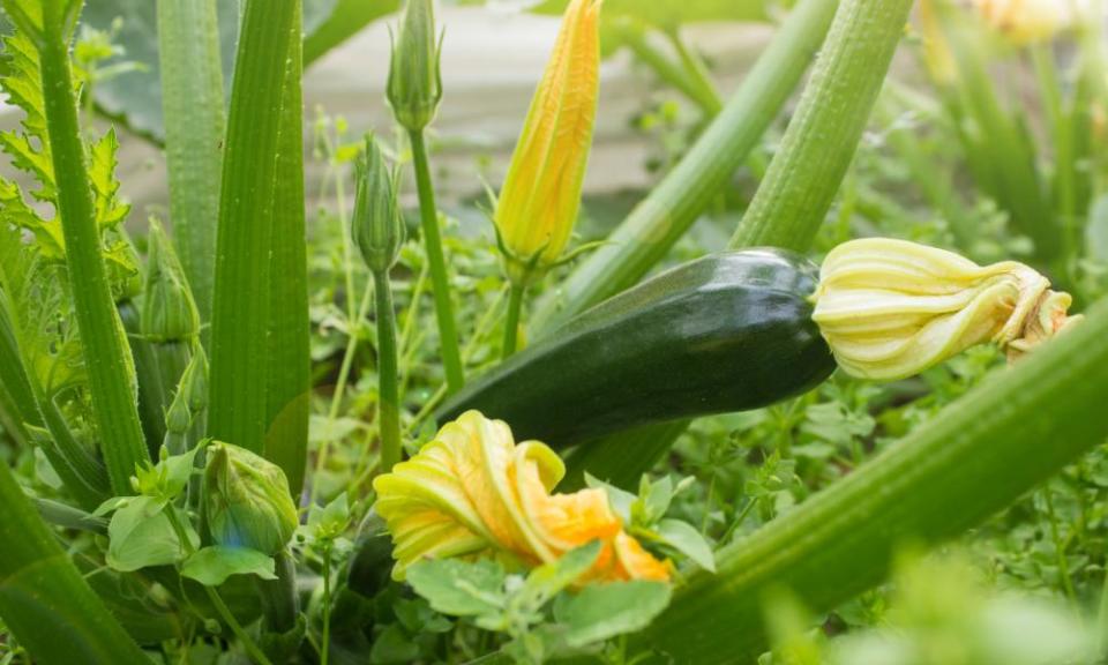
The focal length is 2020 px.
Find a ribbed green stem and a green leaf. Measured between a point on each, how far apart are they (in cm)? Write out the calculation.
Ribbed green stem: at (436, 264), depth ≈ 89.7 cm
Green leaf: at (612, 610), depth ≈ 63.3 cm
Offset across the image ≈ 13.6 cm
Depth offset = 89.7 - 63.3 = 26.4 cm
Total distance = √(offset across the image² + depth offset²) = √(13.6² + 26.4²) = 29.7 cm
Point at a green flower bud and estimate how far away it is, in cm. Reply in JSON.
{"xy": [376, 210], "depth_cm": 82.4}
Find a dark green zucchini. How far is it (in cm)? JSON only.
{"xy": [664, 353], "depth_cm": 81.4}
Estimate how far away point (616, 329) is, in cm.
83.2
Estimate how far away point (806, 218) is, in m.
0.882
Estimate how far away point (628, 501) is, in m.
0.694
